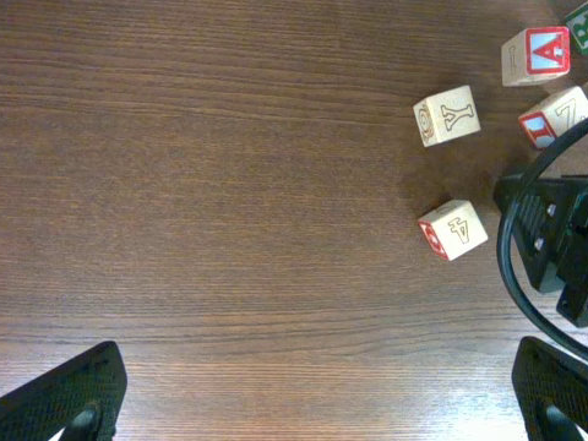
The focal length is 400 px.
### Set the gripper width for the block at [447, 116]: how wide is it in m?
A grasp on the block at [447, 116] requires a jaw opening of about 0.037 meters.

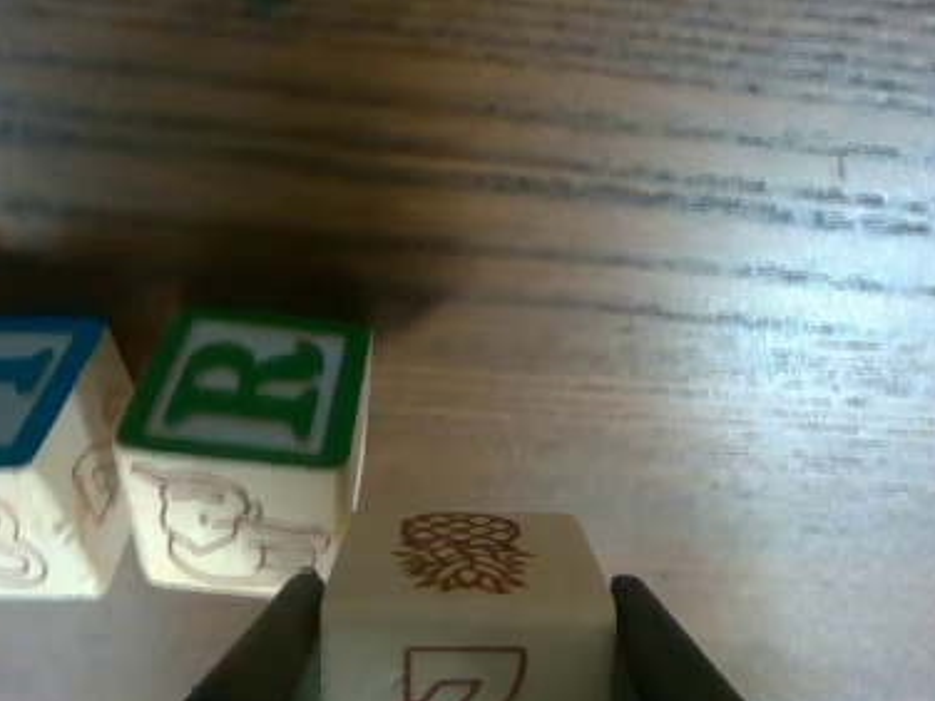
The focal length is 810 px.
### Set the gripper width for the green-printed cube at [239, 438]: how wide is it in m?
A grasp on the green-printed cube at [239, 438] requires a jaw opening of about 0.030 meters.

